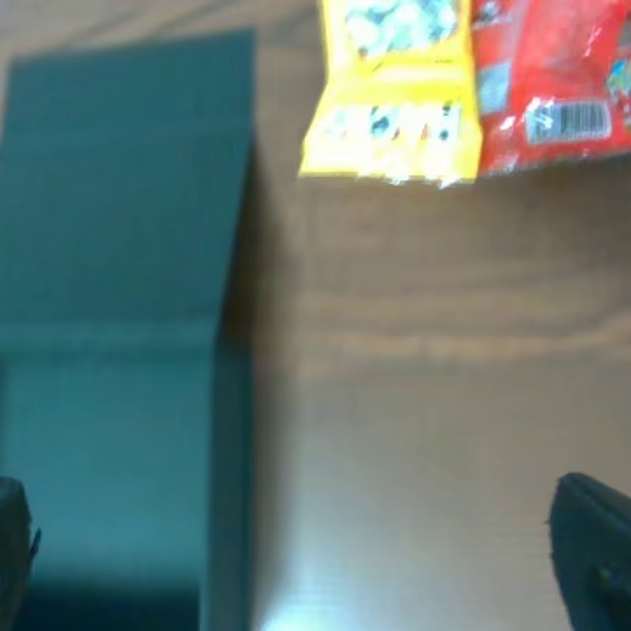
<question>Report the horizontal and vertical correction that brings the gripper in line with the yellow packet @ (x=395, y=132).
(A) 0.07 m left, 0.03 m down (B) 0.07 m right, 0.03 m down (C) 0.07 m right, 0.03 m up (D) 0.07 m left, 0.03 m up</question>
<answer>C</answer>
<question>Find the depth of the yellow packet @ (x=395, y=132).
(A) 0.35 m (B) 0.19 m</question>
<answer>A</answer>
